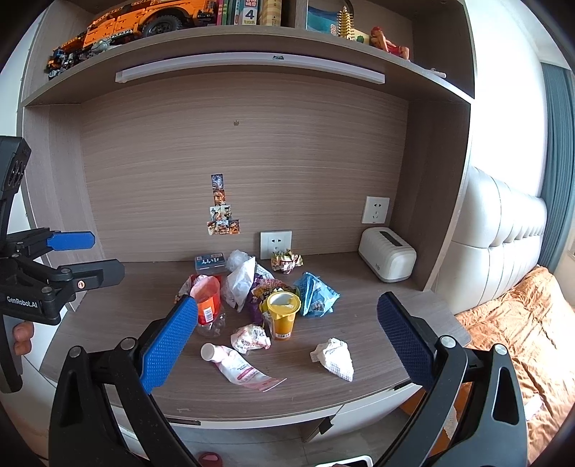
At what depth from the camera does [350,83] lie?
43.5 centimetres

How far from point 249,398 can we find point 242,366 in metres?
0.063

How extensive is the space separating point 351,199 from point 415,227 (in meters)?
0.202

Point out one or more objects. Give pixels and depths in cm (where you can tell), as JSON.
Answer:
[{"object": "desk", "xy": [359, 323], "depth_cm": 42.1}, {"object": "yellow cup", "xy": [281, 316], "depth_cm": 32.9}, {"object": "tissue", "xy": [334, 357], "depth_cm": 31.7}, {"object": "squeezed tube", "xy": [238, 366], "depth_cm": 31.6}, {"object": "book", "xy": [250, 13]}]

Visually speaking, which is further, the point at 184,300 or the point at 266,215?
the point at 266,215

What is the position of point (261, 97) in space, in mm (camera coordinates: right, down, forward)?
(-58, -315, 429)

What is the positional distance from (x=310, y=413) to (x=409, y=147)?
693 mm

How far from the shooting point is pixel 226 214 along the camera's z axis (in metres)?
0.548

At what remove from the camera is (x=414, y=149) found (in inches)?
19.91

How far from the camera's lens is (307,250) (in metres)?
0.644

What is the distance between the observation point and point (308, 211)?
587 mm

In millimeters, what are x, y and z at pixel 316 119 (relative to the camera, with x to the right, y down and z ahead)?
(72, -279, 476)

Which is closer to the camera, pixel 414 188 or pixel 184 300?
pixel 184 300

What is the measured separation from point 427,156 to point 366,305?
41.1cm

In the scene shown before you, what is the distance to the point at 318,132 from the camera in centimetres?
49.2

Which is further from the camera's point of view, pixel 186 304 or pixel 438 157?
pixel 438 157

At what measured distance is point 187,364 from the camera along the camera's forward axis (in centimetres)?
30.7

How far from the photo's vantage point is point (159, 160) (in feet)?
1.461
